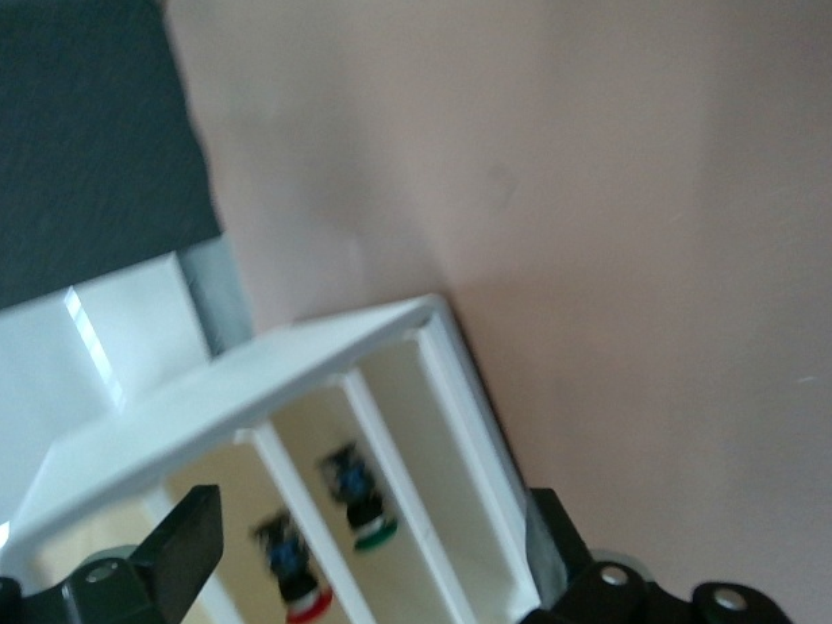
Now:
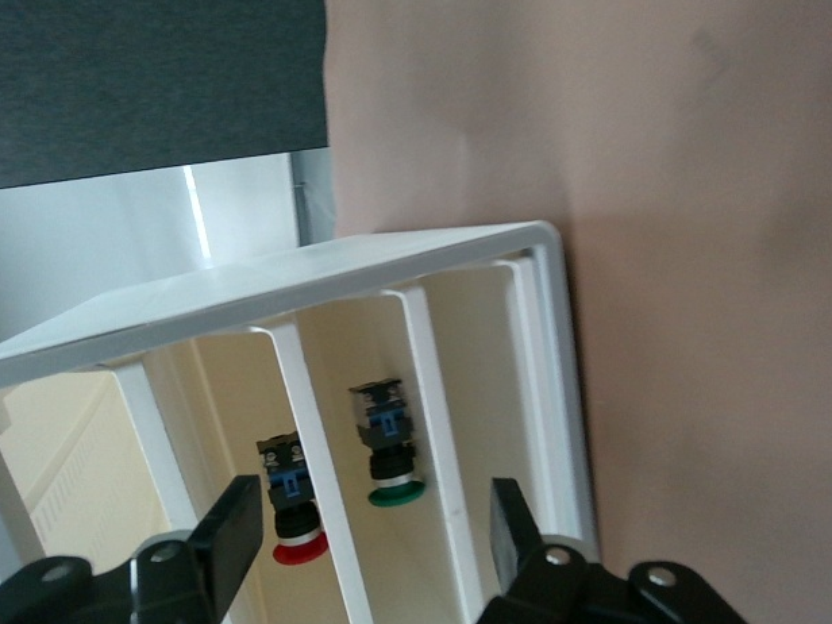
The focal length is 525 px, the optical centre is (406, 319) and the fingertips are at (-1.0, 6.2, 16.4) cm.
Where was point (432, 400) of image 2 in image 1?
[386, 451]
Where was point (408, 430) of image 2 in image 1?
[371, 482]
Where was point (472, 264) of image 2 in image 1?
[389, 339]
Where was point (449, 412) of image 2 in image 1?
[400, 457]
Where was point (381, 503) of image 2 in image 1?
[366, 547]
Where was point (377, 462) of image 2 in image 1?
[353, 516]
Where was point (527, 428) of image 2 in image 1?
[464, 455]
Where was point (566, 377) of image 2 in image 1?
[481, 408]
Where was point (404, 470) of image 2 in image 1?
[374, 516]
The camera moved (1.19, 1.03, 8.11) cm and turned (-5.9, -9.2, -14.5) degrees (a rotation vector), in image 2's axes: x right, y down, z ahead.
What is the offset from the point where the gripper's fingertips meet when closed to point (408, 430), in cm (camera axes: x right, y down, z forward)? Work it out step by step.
In image 1: (371, 482)
Lens distortion: small
Without the rotation = (371, 482) rotated by (5.9, 9.2, 14.5) degrees = (423, 421)
Shift in x = 423 - 408 = 15 px
Pixels from centre = 423 - 406 = 17 px
Depth = (focal length * move right - pixels from centre * move ahead) / shift = (525 * 1.19 - 17 * 8.11) / 15 = (624.75 - 137.87) / 15 = 486.88 / 15 = 32.5 cm
Right of the camera = (x - centre x) * depth / focal length = (408 - 406) * 32.5 / 525 = 0.1 cm
Down from the camera = (y - centre y) * depth / focal length = (430 - 319) * 32.5 / 525 = 6.9 cm
Offset = (right, down, depth) - fingertips = (0.1, 6.9, 32.5) - (-1.0, 6.2, 16.4) = (1.1, 0.7, 16.1) cm
Would closing now pinch that exact spot? no
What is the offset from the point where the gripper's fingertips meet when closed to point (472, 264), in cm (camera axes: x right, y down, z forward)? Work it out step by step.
In image 1: (389, 339)
Lens distortion: small
Without the rotation = (389, 339) rotated by (5.9, 9.2, 14.5) degrees = (475, 291)
Shift in y = 291 - 264 = 27 px
Pixels from centre = 291 - 319 = -28 px
Depth = (focal length * move down - pixels from centre * move ahead) / shift = (525 * 1.03 - (-28) * 8.11) / 27 = (540.75 - (-227.08)) / 27 = 767.83 / 27 = 28.4 cm
Right of the camera = (x - centre x) * depth / focal length = (472 - 406) * 28.4 / 525 = 3.6 cm
Down from the camera = (y - centre y) * depth / focal length = (264 - 319) * 28.4 / 525 = -3.0 cm
Offset = (right, down, depth) - fingertips = (3.6, -3.0, 28.4) - (-1.0, 6.2, 16.4) = (4.6, -9.2, 12.0) cm
Would closing now pinch that exact spot? no
